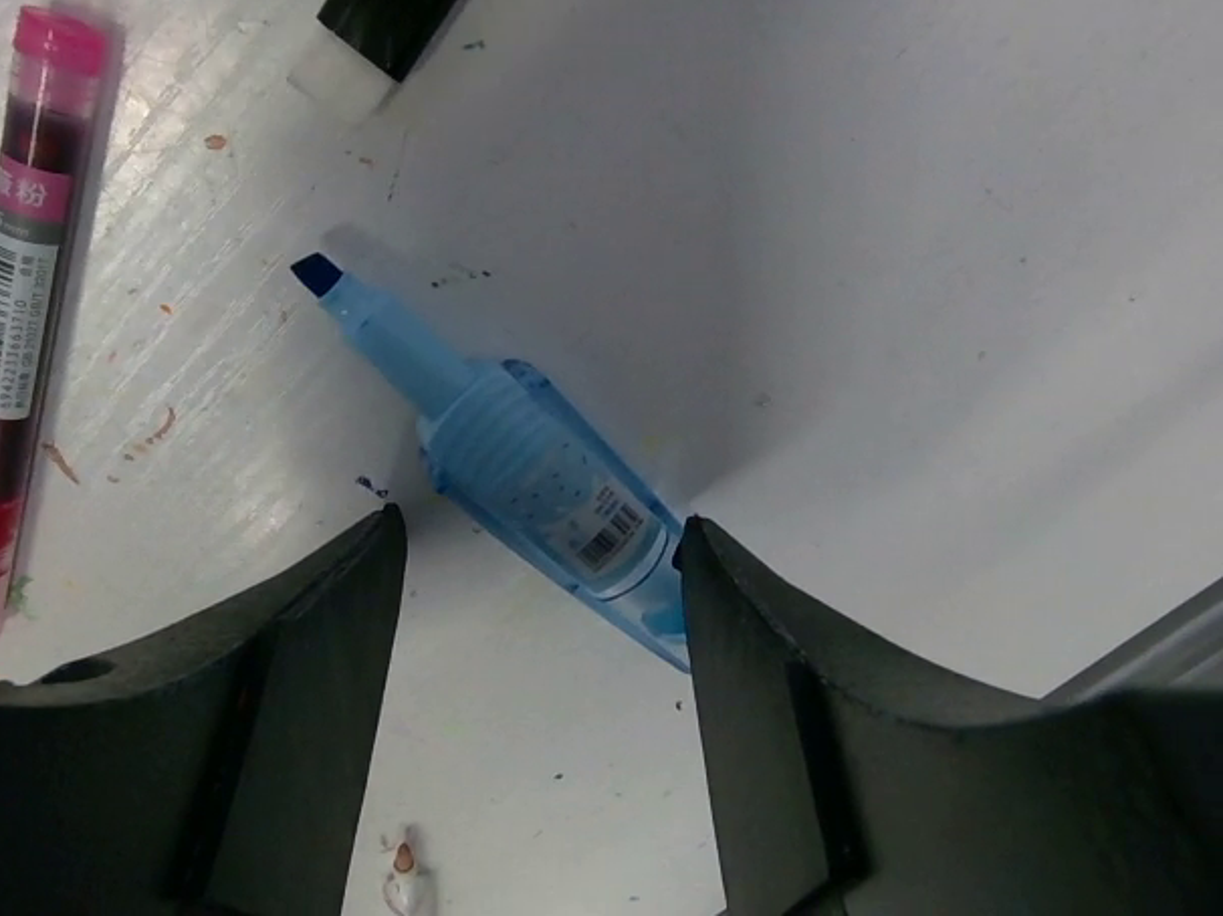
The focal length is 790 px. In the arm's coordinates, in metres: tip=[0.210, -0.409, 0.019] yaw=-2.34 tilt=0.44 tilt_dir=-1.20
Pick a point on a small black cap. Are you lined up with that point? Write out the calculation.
Small black cap: at (319, 275)
Going straight down, the gripper lands at: (542, 530)
Gap right in the picture ≈ -0.035 m
Gap up in the picture ≈ 0.050 m
Picture right, in the arm's axes = (cos(yaw), sin(yaw)) = (cos(-2.34), sin(-2.34)) = (-0.696, -0.718)
Picture up, in the arm's axes = (-sin(yaw), cos(yaw)) = (0.718, -0.696)
Move = gap right × picture right + gap up × picture up = -0.035 × (-0.696, -0.718) + 0.050 × (0.718, -0.696) = (0.060, -0.010) m
Target = tip + move = (0.210, -0.409) + (0.060, -0.010) = (0.270, -0.419) m
Length of the move = √(0.060² + (-0.010)²) = 0.061 m
Lined up (within 0.02 m)? 0.061 ≥ 0.02, so no
